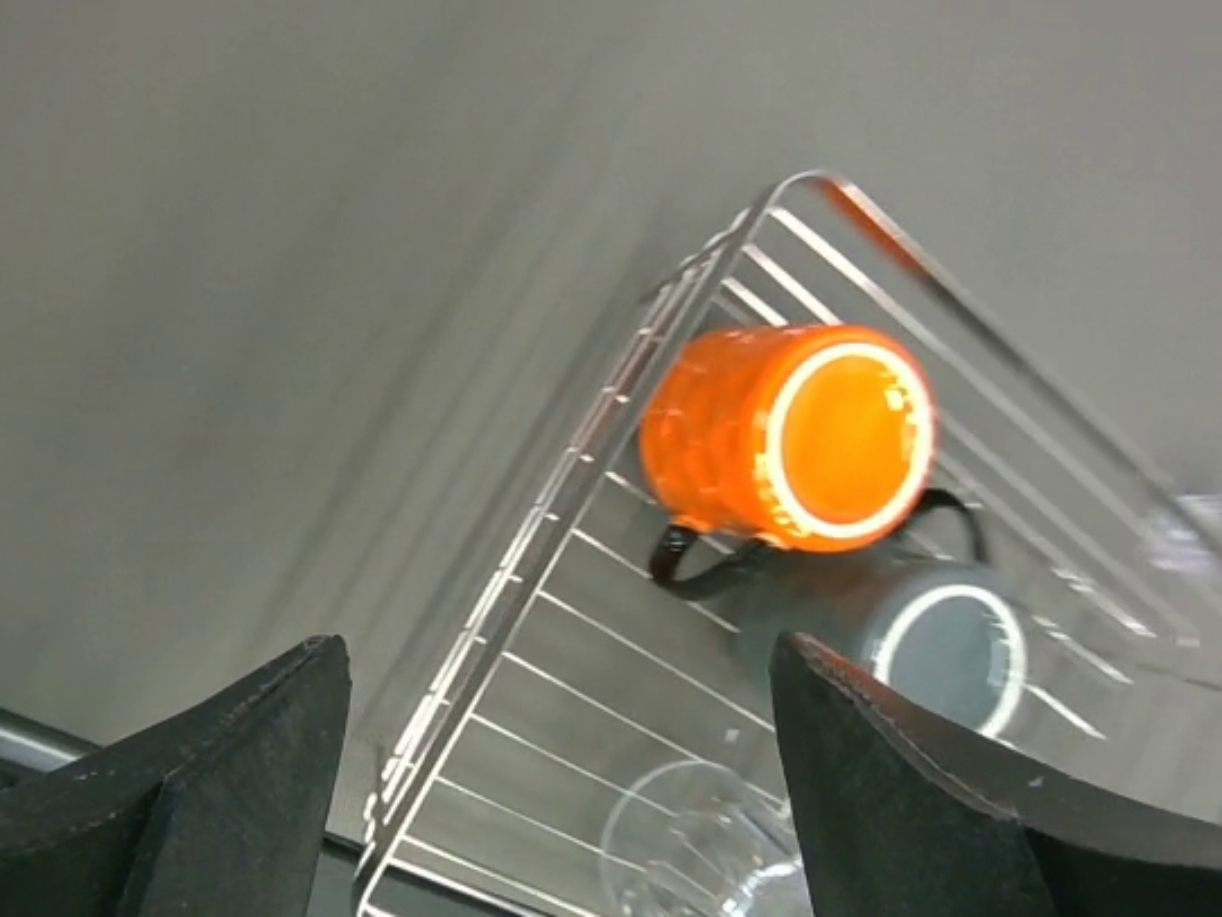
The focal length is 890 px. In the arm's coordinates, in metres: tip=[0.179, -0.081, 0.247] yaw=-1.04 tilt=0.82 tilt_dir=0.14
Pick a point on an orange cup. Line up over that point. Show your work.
Orange cup: pixel (789, 439)
Spot straight below the gripper: (348, 523)
Error right in the image ≈ 0.136 m
Error up in the image ≈ 0.034 m
Image right, in the arm's axes = (cos(yaw), sin(yaw)) = (cos(-1.04), sin(-1.04)) = (0.506, -0.862)
Image up, in the arm's axes = (-sin(yaw), cos(yaw)) = (0.862, 0.506)
Move = error right × image right + error up × image up = 0.136 × (0.506, -0.862) + 0.034 × (0.862, 0.506) = (0.098, -0.100) m
Goal = tip + move = (0.179, -0.081) + (0.098, -0.100) = (0.277, -0.181) m
Length of the move = √(0.098² + (-0.100)²) = 0.140 m
Lined up before moving (within 0.02 m)? 0.140 ≥ 0.02, so no
